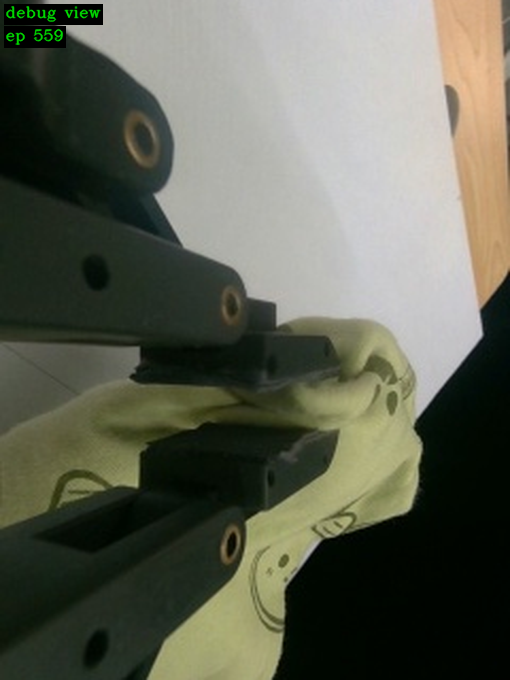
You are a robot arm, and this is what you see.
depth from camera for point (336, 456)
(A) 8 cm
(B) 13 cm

(B) 13 cm

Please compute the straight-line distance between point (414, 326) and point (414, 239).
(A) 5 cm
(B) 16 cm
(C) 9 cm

(C) 9 cm

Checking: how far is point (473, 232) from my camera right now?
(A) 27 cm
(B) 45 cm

(B) 45 cm

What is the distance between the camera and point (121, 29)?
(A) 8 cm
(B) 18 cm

(B) 18 cm

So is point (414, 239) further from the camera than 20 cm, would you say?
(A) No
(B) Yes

(B) Yes

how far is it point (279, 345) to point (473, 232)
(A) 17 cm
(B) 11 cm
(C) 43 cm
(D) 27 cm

(C) 43 cm

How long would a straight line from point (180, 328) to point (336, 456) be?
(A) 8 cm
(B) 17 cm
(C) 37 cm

(A) 8 cm

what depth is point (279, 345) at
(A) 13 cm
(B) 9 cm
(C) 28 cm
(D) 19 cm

(B) 9 cm

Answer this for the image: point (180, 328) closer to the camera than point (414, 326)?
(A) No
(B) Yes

(B) Yes

